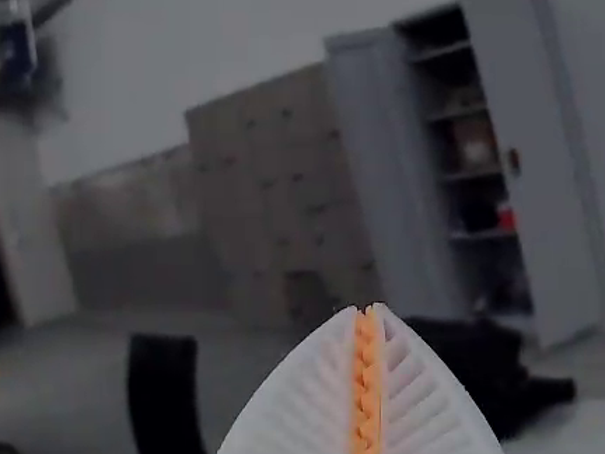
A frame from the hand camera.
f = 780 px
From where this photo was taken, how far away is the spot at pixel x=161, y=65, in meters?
5.713 meters
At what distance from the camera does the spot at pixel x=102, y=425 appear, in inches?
160.6 inches
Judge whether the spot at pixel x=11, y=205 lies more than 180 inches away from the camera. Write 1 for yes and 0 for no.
1
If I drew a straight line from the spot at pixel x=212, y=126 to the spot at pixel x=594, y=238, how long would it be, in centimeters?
276.9 centimeters
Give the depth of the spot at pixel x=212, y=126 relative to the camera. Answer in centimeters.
528.5 centimeters
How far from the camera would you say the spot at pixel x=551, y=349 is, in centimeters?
361.3 centimeters
